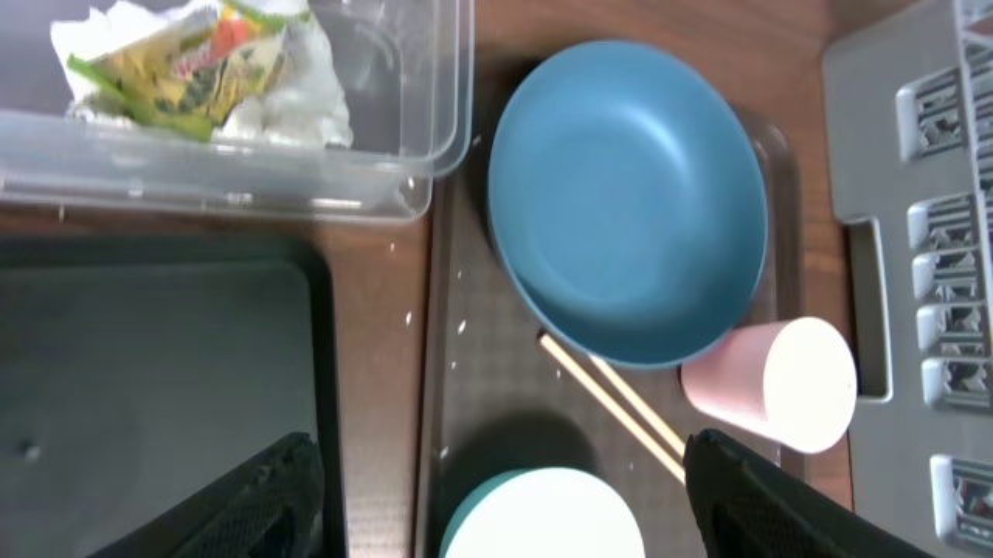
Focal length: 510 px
> Should a claim that the bowl near (626,194) takes up less space than the pinkish cup near (770,382) be corrected?
Yes
> The black tray near (166,332) gets reached by a sideways scan starting at the image centre if the scan goes which way, right or left?
Left
> Is there more horizontal room between the pinkish cup near (770,382) and the left edge of the photo than between it and the right edge?
Yes
> If a label said the bowl near (626,194) is longer than the pinkish cup near (770,382), would the label be inaccurate?
No
> To push the black tray near (166,332) off the nearer of the photo's left and right edges, which side of it do I poke, right or left?
Right
